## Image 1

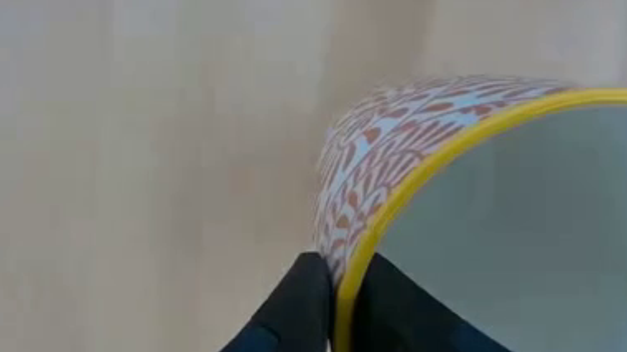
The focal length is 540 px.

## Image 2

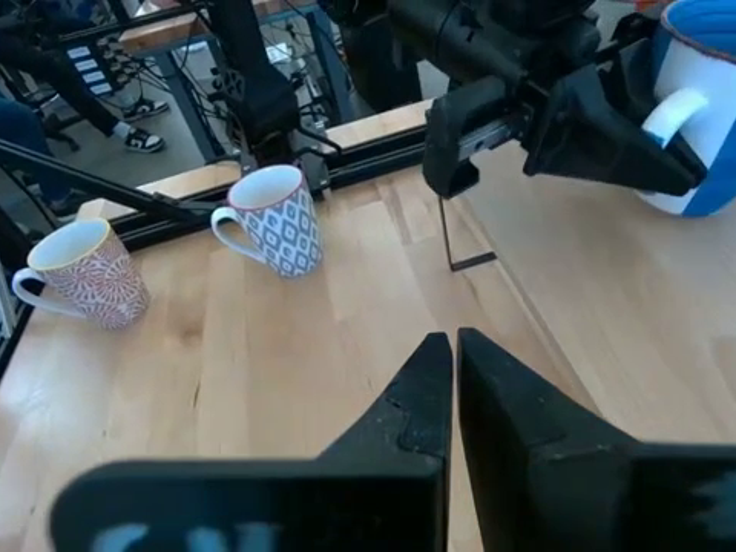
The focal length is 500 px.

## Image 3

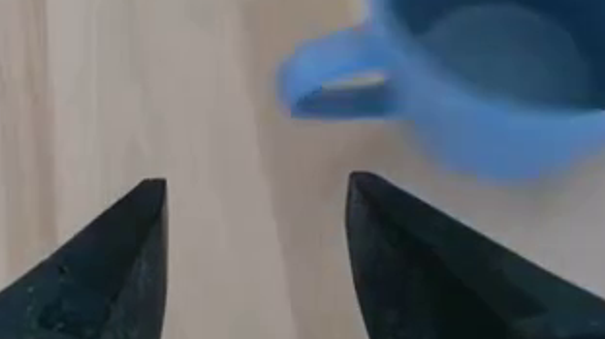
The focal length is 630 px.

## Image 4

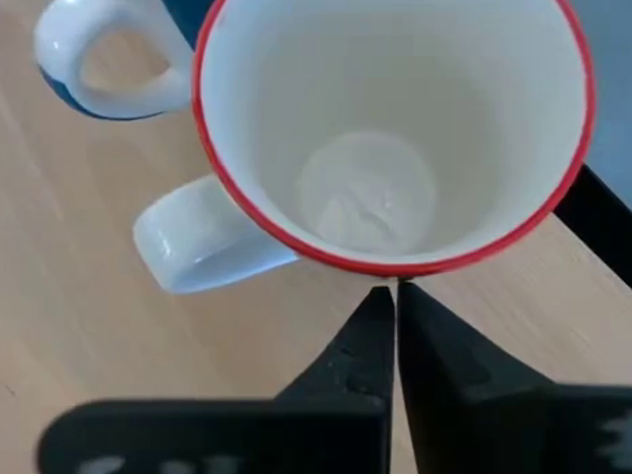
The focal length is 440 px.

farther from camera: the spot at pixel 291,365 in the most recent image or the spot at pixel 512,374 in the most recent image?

spot at pixel 291,365 in the most recent image

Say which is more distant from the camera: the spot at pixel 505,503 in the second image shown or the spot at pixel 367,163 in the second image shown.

spot at pixel 367,163 in the second image shown

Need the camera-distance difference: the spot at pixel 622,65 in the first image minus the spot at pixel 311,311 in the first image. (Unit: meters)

0.186

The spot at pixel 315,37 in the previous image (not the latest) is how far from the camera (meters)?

0.265

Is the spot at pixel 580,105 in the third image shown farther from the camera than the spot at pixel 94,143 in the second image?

No

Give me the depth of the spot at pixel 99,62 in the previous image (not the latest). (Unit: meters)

0.278

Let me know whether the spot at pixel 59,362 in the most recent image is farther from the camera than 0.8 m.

No

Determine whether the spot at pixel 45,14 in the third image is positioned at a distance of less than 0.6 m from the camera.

Yes

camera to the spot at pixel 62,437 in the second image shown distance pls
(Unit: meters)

0.486

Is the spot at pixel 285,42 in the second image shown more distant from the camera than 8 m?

No

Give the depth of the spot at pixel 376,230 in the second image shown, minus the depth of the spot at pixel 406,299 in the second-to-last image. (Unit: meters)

0.523

